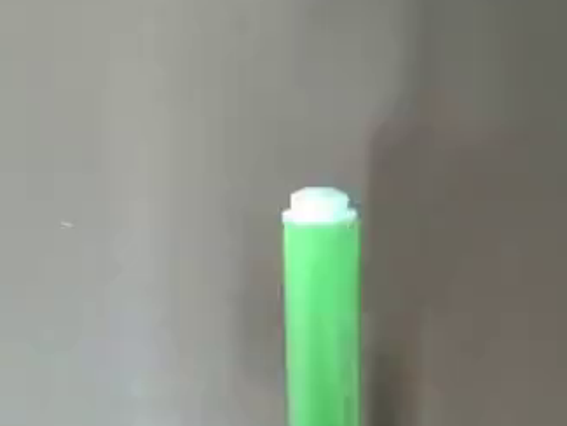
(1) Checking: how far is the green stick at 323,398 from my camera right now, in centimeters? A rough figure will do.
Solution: 14
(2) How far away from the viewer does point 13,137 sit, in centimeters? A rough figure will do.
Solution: 21
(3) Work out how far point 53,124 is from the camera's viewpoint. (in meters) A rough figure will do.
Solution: 0.21
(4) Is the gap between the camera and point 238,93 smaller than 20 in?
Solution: yes
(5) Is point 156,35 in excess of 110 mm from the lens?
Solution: yes
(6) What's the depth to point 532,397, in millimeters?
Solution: 194
